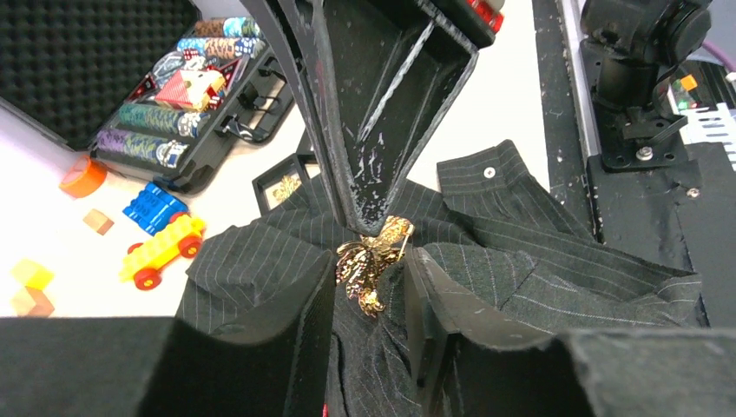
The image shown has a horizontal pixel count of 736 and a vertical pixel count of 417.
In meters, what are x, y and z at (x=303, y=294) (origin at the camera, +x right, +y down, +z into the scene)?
(-0.018, 0.022, 0.096)

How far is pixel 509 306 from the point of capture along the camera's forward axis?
0.587ft

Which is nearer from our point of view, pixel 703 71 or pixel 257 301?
pixel 257 301

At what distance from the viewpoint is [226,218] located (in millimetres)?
487

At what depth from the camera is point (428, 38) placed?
0.133m

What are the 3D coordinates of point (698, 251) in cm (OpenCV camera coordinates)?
(26.8, 3.5, 30.6)

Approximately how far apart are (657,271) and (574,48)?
0.305m

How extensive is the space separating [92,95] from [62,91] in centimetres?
3.6

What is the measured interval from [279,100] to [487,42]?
464 mm

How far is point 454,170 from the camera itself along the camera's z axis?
42.1cm

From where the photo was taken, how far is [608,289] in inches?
12.12

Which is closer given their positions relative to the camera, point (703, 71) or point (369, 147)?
point (369, 147)

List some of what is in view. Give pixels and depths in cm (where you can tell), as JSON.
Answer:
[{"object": "small gold brooch", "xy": [368, 265], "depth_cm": 14.8}, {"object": "garment", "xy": [521, 252]}]

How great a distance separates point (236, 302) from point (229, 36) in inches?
19.01

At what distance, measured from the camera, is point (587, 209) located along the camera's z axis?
1.214ft

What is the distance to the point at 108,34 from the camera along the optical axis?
0.575 metres

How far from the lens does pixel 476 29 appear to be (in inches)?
5.07

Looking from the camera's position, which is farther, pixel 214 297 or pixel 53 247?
pixel 53 247
